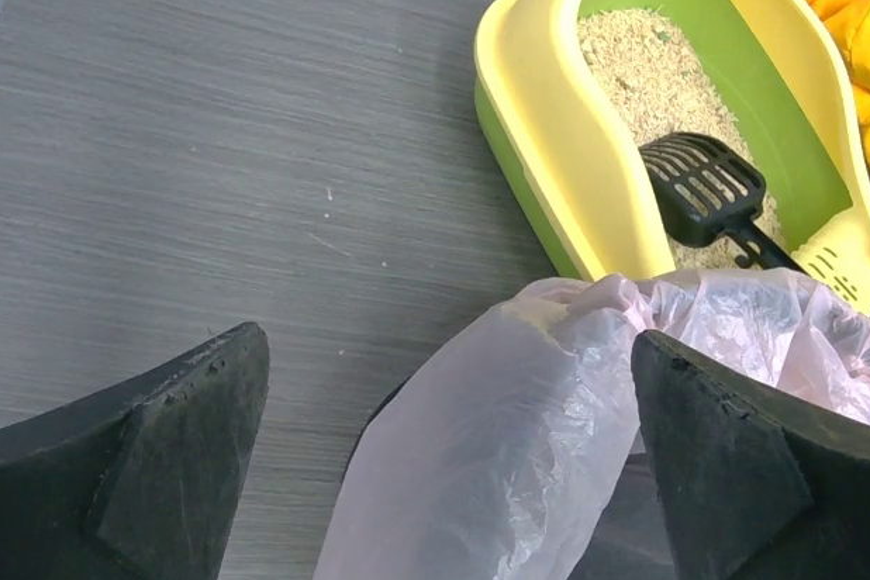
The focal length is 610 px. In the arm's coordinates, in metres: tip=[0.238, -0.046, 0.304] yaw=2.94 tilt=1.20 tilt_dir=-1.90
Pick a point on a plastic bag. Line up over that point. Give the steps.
Plastic bag: at (494, 448)
Going straight down, the gripper lands at: (319, 411)
Offset right in the picture ≈ 0.028 m
Offset up in the picture ≈ -0.027 m
Picture right, in the arm's axes = (cos(yaw), sin(yaw)) = (cos(2.94), sin(2.94)) = (-0.980, 0.200)
Picture up, in the arm's axes = (-sin(yaw), cos(yaw)) = (-0.200, -0.980)
Move = offset right × picture right + offset up × picture up = 0.028 × (-0.980, 0.200) + (-0.027) × (-0.200, -0.980) = (-0.022, 0.032) m
Goal = tip + move = (0.238, -0.046) + (-0.022, 0.032) = (0.216, -0.014) m
Distance to move = √((-0.022)² + 0.032²) = 0.039 m
Lined up before the move (within 0.02 m)? 0.039 ≥ 0.02, so no
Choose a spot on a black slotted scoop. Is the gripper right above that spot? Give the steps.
Black slotted scoop: at (710, 186)
Going straight down, the gripper lands at: (319, 411)
Offset right in the picture ≈ 0.282 m
Offset up in the picture ≈ 0.172 m
Picture right, in the arm's axes = (cos(yaw), sin(yaw)) = (cos(2.94), sin(2.94)) = (-0.980, 0.200)
Picture up, in the arm's axes = (-sin(yaw), cos(yaw)) = (-0.200, -0.980)
Move = offset right × picture right + offset up × picture up = 0.282 × (-0.980, 0.200) + 0.172 × (-0.200, -0.980) = (-0.311, -0.112) m
Goal = tip + move = (0.238, -0.046) + (-0.311, -0.112) = (-0.073, -0.158) m
Distance to move = √((-0.311)² + (-0.112)²) = 0.331 m
Lined up (within 0.02 m)? 0.331 ≥ 0.02, so no
